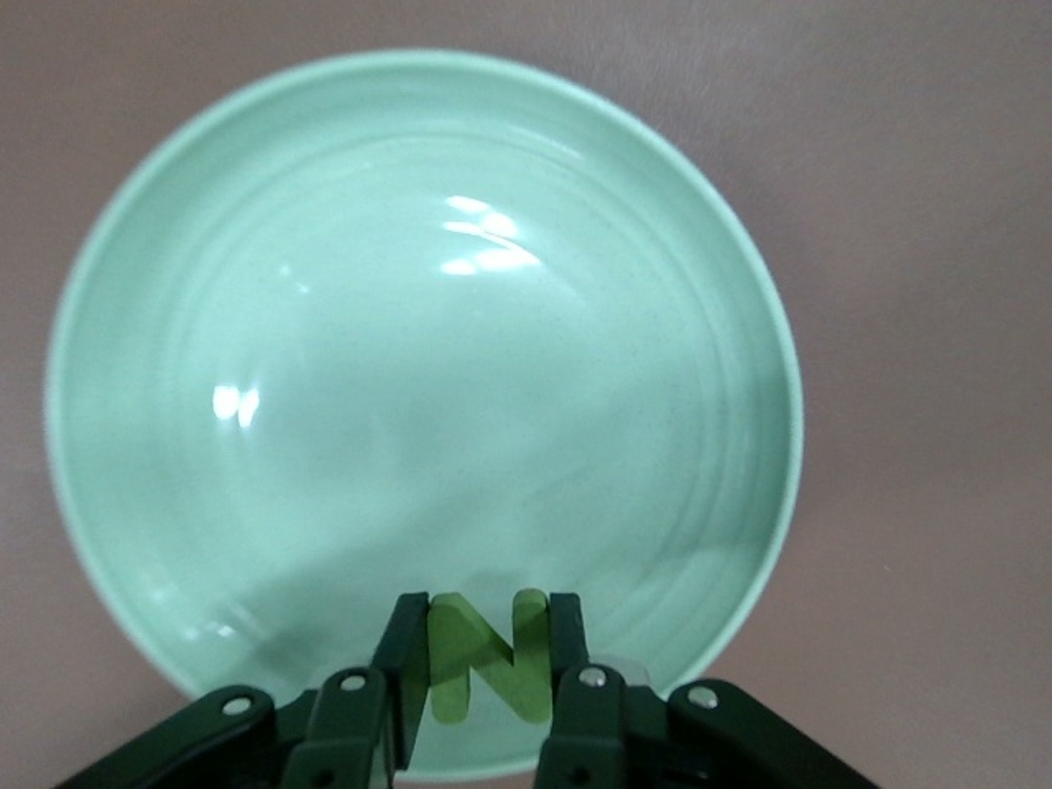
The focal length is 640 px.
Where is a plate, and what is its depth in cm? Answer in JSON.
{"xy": [411, 329], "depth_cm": 18.3}
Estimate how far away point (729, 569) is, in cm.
18.2
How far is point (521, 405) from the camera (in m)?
0.187
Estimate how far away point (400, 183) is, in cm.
17.4
